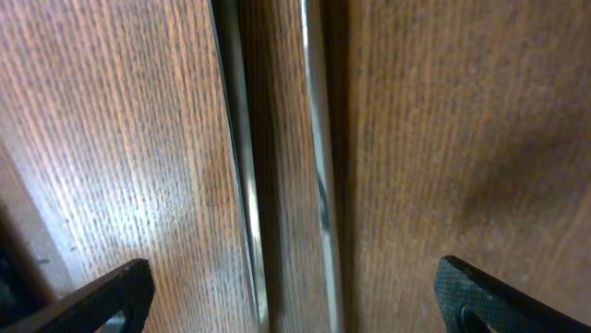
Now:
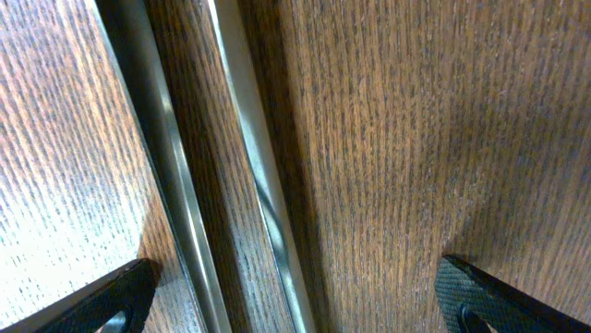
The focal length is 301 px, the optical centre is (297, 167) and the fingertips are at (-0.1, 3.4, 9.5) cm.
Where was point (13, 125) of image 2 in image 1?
[109, 80]
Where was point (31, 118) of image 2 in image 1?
[125, 75]
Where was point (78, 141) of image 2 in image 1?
[160, 98]
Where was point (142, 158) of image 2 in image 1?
[211, 118]
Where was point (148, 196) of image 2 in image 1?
[211, 151]
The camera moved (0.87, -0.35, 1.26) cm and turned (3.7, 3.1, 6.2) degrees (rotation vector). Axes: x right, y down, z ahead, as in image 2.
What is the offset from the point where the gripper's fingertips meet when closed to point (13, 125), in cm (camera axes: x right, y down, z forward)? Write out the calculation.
Match in image 1: (109, 80)
Lens distortion: small
With the camera's turn undone = (109, 80) rotated by (-3.7, -3.1, -6.2) degrees = (81, 120)
Parallax in x = 81 - 13 = 68 px
Pixels from centre = 81 - 297 = -216 px
Depth = (focal length · move right - pixels from centre · move ahead) / parallax = (301 · 0.87 - (-216) · 1.26) / 68 = (261.87 - (-272.16)) / 68 = 534.03 / 68 = 7.9 cm
Right of the camera = (x - centre x) · depth / focal length = (13 - 297) · 7.9 / 301 = -7.5 cm
Down from the camera = (y - centre y) · depth / focal length = (125 - 167) · 7.9 / 301 = -1.1 cm
Offset = (right, down, depth) - fingertips = (-7.5, -1.1, 7.9) - (-0.1, 3.4, 9.5) = (-7.4, -4.5, -1.6) cm
Between the fingers? no
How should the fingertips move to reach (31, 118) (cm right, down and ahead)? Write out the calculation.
Match in image 1: (125, 75)
Lens distortion: small
With the camera's turn undone = (125, 75) rotated by (-3.7, -3.1, -6.2) degrees = (97, 113)
Parallax in x = 97 - 31 = 66 px
Pixels from centre = 97 - 297 = -200 px
Depth = (focal length · move right - pixels from centre · move ahead) / parallax = (301 · 0.87 - (-200) · 1.26) / 66 = (261.87 - (-252)) / 66 = 513.87 / 66 = 7.8 cm
Right of the camera = (x - centre x) · depth / focal length = (31 - 297) · 7.8 / 301 = -6.9 cm
Down from the camera = (y - centre y) · depth / focal length = (118 - 167) · 7.8 / 301 = -1.3 cm
Offset = (right, down, depth) - fingertips = (-6.9, -1.3, 7.8) - (-0.1, 3.4, 9.5) = (-6.8, -4.7, -1.7) cm
Between the fingers? no
